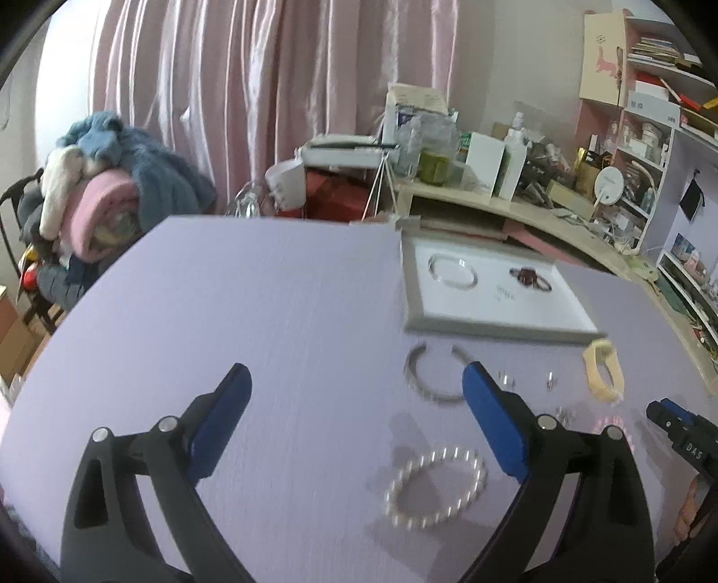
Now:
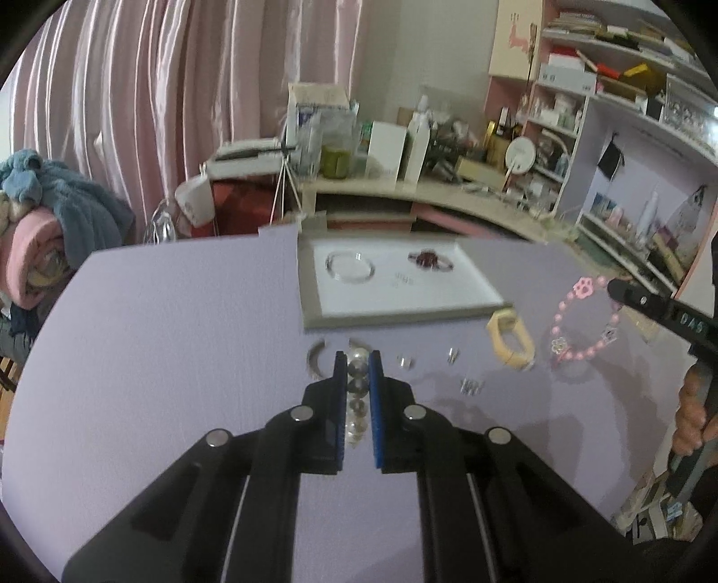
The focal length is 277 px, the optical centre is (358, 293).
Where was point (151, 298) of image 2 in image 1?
[231, 269]
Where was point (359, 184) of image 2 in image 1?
[455, 193]
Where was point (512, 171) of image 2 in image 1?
[600, 201]
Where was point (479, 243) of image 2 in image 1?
[575, 268]
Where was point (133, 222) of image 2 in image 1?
[214, 201]
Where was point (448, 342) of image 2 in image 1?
[545, 366]
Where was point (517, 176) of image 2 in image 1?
[605, 207]
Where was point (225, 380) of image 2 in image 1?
[306, 369]
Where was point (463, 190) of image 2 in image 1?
[554, 215]
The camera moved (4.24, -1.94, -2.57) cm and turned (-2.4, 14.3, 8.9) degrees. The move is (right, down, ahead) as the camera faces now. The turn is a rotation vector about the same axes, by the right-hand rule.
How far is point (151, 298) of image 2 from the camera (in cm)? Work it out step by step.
Match in image 1: (231, 269)
Lens distortion: too large to triangulate
Depth by eye ≈ 30.9 cm
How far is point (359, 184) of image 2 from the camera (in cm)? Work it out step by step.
Match in image 1: (455, 193)
Lens distortion: too large to triangulate
Depth by eye ≈ 77.4 cm
